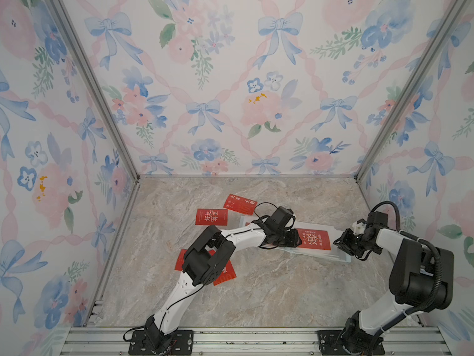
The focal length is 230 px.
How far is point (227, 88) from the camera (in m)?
0.920
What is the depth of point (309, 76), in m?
0.887
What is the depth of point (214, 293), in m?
0.859
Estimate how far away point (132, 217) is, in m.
1.088
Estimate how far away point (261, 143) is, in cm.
111.0
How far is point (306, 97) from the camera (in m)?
0.946
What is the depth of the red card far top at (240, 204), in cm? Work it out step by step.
Real size ~ 14.2 cm
Edges: (226, 200), (255, 208)
Apparent size = sqrt((255 - 226)**2 + (208 - 200)**2) = 30 px
Distance = focal length * real size / apparent size = 230 * 14.2 / 30 = 108.9 cm
